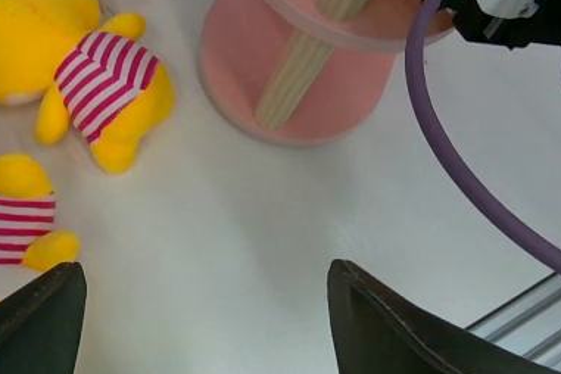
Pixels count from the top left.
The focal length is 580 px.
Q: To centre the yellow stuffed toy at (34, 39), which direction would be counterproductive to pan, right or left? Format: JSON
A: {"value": "right"}
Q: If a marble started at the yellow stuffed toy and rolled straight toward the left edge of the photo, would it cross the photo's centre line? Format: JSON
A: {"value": "no"}
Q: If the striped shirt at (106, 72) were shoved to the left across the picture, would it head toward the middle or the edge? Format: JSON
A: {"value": "the edge"}
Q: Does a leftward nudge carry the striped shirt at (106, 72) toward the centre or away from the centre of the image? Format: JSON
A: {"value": "away from the centre"}
